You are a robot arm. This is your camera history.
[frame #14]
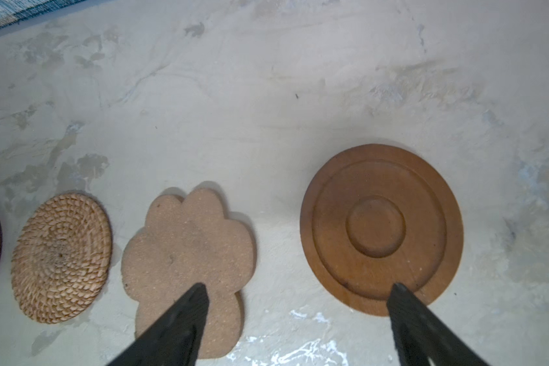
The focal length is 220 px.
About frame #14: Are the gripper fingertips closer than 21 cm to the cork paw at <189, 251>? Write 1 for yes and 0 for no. 1
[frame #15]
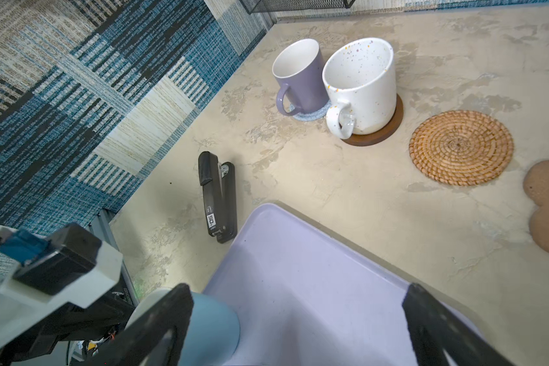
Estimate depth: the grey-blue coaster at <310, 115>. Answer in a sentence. From the look of it, the grey-blue coaster at <310, 115> is 41.7 cm from the camera.
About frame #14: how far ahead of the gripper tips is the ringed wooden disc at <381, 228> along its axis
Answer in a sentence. The forward distance from the fingertips along the gripper's axis to the ringed wooden disc at <381, 228> is 6.1 cm.
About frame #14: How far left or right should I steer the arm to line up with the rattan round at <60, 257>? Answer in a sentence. Measured left/right from the fingertips, the rattan round at <60, 257> sits 21.7 cm left.
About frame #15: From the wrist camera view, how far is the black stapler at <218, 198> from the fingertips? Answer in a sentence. The Euclidean distance from the gripper fingertips to the black stapler at <218, 198> is 30.4 cm.
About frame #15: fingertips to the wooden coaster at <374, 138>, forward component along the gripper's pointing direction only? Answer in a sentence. Moving straight along its axis, the tool tip reaches the level of the wooden coaster at <374, 138> after 25.1 cm.
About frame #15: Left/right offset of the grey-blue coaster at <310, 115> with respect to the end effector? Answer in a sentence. In the left-right direction, the grey-blue coaster at <310, 115> is displaced from the claw by 2.9 cm right.
